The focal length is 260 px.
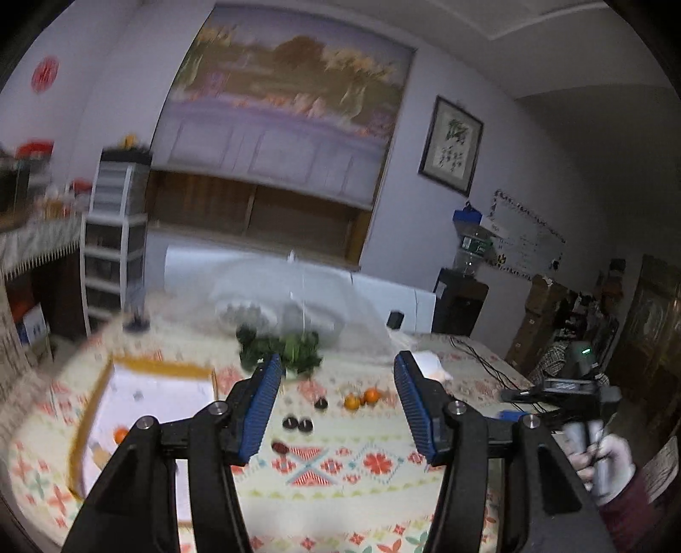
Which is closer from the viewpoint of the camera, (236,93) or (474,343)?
(474,343)

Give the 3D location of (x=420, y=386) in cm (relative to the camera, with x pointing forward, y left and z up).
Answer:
(9.2, -3.2, -3.7)

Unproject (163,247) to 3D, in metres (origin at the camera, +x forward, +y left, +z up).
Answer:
(1.433, 1.150, 0.267)

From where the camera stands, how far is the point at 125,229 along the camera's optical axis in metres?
1.08

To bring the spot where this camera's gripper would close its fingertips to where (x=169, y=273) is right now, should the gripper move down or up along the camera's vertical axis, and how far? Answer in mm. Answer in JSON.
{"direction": "up", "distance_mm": 100}

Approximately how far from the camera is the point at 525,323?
2.43 m

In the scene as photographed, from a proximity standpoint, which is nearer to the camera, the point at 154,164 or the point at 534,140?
the point at 154,164

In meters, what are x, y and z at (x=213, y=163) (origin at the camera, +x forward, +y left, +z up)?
(1.331, 0.763, 0.763)

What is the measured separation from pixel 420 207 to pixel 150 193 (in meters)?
1.88

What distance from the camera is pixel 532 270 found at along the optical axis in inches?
90.12

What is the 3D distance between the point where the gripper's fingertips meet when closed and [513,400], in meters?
0.28

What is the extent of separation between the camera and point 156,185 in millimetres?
1369

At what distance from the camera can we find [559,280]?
252.1cm

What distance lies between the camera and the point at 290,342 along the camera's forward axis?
23.23 inches

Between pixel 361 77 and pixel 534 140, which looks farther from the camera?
pixel 534 140

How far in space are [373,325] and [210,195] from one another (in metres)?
1.45

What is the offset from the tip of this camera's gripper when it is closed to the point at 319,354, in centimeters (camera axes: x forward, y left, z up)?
(57.2, 5.3, -14.6)

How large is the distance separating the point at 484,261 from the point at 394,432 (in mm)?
2043

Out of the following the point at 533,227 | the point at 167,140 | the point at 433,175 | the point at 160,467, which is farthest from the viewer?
the point at 533,227

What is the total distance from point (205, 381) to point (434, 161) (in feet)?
6.26

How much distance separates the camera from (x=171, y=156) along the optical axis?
124.0 centimetres

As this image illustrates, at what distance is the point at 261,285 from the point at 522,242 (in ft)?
8.34

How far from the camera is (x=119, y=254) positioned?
3.627 ft

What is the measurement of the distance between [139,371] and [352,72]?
1.93 meters

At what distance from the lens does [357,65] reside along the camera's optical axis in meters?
1.30

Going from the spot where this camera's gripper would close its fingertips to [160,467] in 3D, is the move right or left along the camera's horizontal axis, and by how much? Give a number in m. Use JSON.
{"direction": "left", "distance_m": 0.057}

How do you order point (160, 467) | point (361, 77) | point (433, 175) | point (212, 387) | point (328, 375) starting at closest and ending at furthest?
point (160, 467) < point (212, 387) < point (328, 375) < point (361, 77) < point (433, 175)
